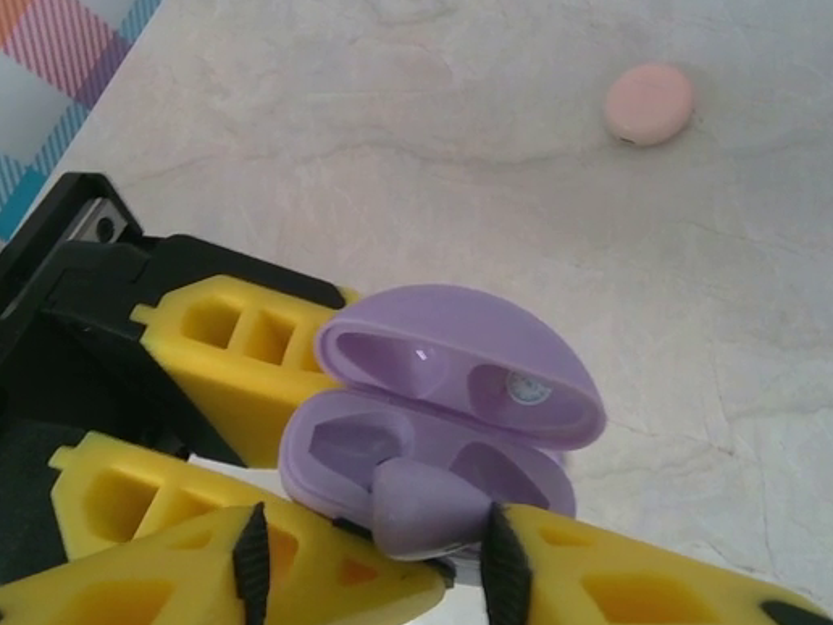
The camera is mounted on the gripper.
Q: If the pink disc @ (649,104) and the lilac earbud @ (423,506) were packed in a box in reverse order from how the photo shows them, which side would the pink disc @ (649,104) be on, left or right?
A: left
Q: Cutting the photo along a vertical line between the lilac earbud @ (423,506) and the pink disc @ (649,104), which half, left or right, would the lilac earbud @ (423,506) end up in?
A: left
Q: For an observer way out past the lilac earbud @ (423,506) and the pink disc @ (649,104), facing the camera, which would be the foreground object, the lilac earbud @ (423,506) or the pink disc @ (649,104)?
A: the pink disc
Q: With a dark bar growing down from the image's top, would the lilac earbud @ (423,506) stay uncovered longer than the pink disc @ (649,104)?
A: yes
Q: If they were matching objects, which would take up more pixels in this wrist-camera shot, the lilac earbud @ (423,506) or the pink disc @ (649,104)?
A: the lilac earbud
